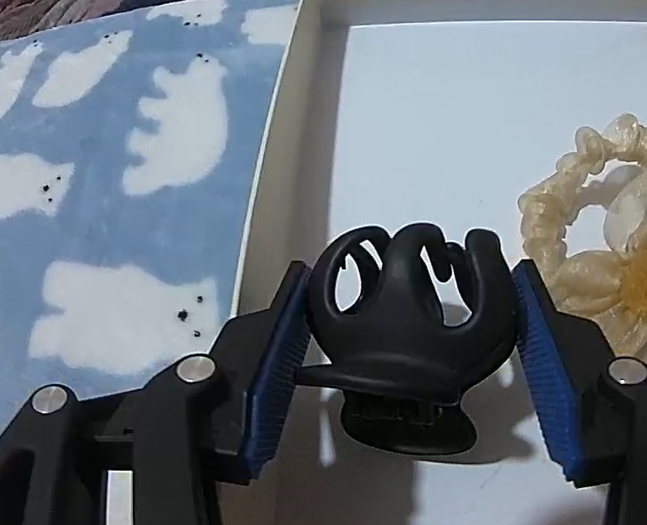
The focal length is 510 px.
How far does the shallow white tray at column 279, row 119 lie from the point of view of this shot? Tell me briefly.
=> Depth: 16.8 cm.
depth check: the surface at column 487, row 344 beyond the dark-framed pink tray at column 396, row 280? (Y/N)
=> I don't see the dark-framed pink tray anywhere in the frame.
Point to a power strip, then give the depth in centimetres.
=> I can't see the power strip here.
